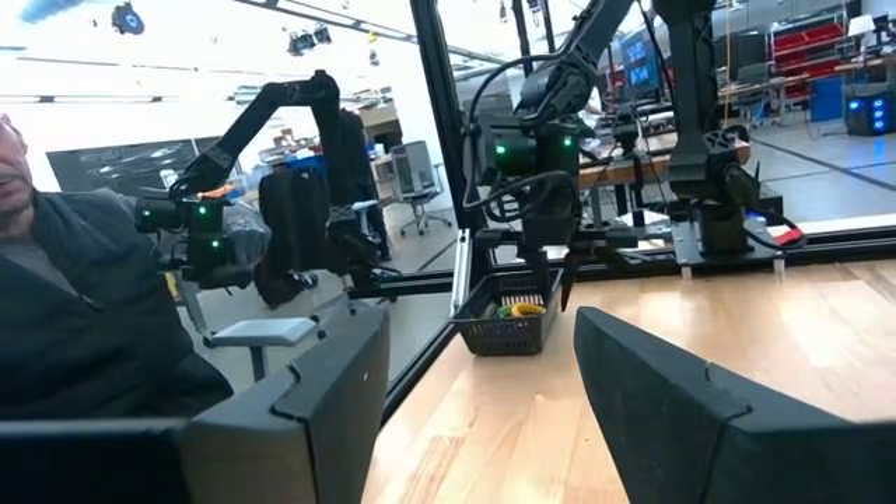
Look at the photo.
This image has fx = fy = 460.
Q1. Tell me the distance from the viewpoint to the black basket located at [496, 336]. Report lengths in inches. Leave out the unit.
A1. 20.6

Q2. If the end effector should aim straight at the black basket located at [496, 336], what in-plane move is needed in inches? Leave out the unit. Use signs: + is right and up.
A2. (+1.8, -8.7)

